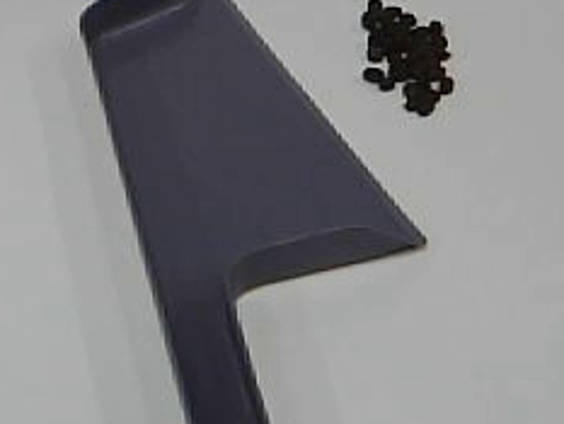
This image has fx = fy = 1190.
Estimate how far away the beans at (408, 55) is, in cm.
57.4
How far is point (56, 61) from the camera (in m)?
0.62
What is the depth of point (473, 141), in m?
0.55
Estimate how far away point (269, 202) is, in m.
0.53
